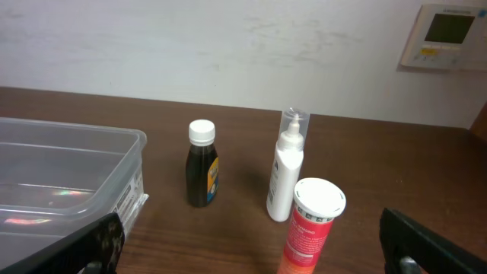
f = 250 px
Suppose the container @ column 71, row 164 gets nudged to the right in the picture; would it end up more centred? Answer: yes
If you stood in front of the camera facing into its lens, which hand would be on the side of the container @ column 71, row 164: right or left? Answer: right
